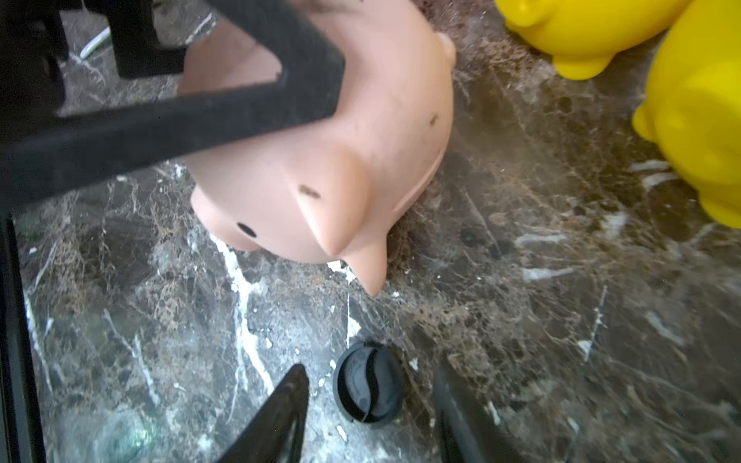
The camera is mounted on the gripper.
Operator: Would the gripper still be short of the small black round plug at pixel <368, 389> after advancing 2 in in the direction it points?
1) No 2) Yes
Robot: 1
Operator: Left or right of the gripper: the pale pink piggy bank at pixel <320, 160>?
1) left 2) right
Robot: 1
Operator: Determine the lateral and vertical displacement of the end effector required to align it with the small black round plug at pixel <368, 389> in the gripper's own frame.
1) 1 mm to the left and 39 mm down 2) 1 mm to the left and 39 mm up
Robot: 1
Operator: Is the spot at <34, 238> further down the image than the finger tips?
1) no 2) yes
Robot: 1
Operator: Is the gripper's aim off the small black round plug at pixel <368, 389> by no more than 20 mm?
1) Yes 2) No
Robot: 2
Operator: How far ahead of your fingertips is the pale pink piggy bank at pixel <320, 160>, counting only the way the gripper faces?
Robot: 10 mm
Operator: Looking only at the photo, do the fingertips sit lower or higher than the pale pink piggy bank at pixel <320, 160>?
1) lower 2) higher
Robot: 1
